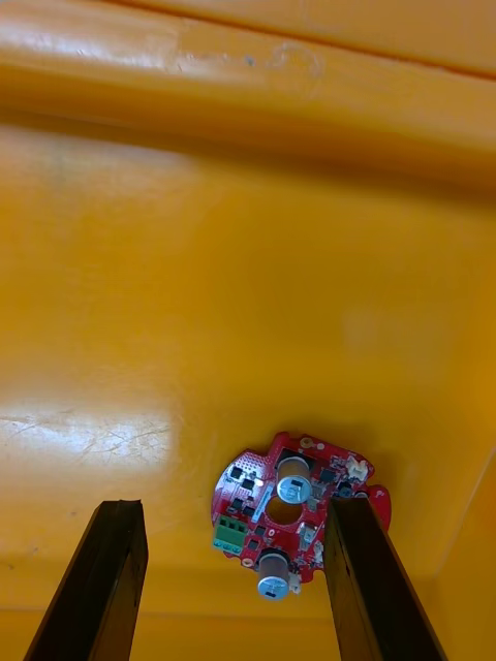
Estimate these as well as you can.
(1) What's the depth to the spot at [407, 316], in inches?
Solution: 7.2
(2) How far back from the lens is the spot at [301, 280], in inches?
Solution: 6.8
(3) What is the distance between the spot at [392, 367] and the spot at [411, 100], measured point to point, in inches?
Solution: 5.0
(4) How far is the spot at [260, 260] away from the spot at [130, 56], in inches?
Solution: 3.7
